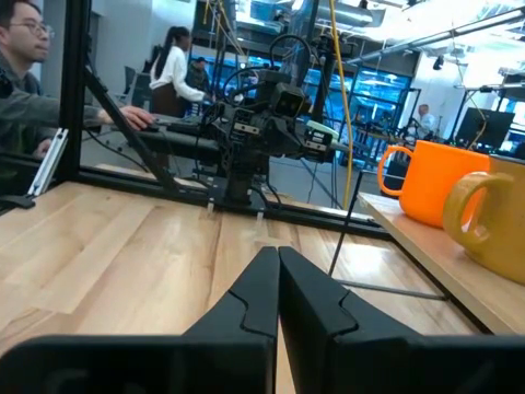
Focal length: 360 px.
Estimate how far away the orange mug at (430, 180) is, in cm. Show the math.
True span ≈ 8.9 cm
Edges: (420, 221), (439, 144)
Span in pixels = sqrt((439 - 420)^2 + (221 - 144)^2) = 79 px
Depth = focal length * true span / span in pixels = 360 * 8.9 / 79 = 40.6 cm
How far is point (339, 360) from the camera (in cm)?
5.8
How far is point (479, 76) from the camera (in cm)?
454.7
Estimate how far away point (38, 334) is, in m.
0.331
